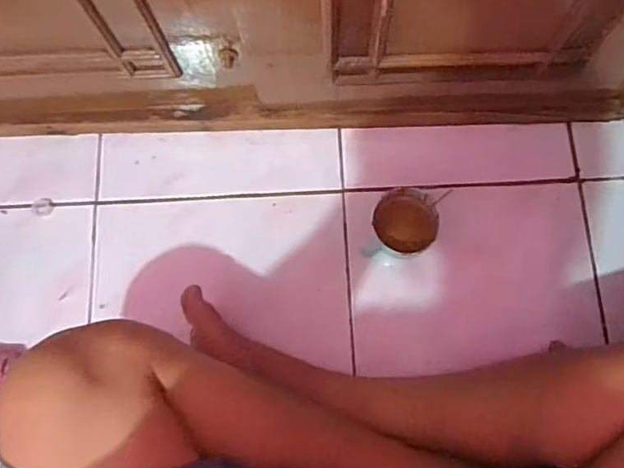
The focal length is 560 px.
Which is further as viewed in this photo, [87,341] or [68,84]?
[68,84]

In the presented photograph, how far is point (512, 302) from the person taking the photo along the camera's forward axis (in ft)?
2.173

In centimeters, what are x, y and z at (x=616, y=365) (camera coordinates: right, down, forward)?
(27.5, 11.8, 47.8)

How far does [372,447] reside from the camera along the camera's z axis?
52.6 centimetres

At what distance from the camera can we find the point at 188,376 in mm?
484

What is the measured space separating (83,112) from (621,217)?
0.681 m

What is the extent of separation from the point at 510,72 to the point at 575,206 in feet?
0.637

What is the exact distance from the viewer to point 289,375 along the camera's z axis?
1.810 feet

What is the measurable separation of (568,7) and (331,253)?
0.369 m

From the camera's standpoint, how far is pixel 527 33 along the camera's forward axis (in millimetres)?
531

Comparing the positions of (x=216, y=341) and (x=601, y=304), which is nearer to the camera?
(x=216, y=341)

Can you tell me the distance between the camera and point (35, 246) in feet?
2.325

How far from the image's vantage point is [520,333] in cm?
65.7

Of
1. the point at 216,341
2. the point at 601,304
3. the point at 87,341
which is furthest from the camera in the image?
the point at 601,304

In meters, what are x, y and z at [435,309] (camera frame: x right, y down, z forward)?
(0.152, 0.092, 0.666)

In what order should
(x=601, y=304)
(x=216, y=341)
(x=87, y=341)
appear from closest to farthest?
(x=87, y=341)
(x=216, y=341)
(x=601, y=304)

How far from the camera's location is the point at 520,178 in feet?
2.313

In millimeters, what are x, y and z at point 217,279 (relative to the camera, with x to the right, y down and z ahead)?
(-109, 55, 675)

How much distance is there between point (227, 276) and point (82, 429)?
0.266m

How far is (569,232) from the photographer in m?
0.669

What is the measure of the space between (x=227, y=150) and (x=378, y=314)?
285 millimetres

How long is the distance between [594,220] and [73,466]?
0.614 metres

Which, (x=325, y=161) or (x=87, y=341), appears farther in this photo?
(x=325, y=161)
